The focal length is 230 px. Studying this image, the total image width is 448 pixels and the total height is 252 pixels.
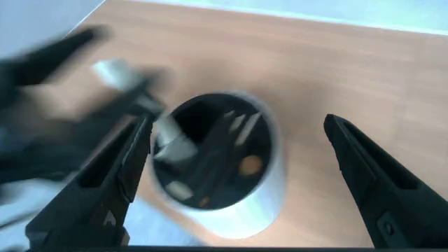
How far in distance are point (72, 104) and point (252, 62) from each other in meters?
0.562

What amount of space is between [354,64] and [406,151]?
0.219 m

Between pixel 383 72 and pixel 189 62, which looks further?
pixel 189 62

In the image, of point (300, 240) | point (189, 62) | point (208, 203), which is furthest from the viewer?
point (189, 62)

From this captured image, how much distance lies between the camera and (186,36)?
0.732 meters

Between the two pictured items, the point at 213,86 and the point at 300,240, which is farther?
the point at 213,86

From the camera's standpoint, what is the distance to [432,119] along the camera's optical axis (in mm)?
405

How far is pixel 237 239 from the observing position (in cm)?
39.1

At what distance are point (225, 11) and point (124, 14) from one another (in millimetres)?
469

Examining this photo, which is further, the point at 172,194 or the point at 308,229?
the point at 308,229

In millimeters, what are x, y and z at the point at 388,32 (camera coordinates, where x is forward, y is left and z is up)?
(530, -388, 218)

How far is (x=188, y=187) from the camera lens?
0.236 meters

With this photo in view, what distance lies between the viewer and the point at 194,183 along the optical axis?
237 millimetres

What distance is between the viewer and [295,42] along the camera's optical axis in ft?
1.940

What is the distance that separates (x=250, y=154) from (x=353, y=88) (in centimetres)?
35.9

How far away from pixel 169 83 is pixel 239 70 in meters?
0.194

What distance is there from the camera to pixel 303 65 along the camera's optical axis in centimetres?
54.3

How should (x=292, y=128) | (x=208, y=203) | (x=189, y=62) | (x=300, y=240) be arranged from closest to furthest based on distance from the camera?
(x=208, y=203), (x=300, y=240), (x=292, y=128), (x=189, y=62)

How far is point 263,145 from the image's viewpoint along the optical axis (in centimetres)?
23.7

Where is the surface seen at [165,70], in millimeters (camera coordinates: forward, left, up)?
(666, 167, 159)

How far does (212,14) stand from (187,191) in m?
0.685

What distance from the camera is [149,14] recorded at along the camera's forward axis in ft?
2.879

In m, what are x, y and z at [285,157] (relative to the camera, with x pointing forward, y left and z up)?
(0.435, -0.120, -0.060)
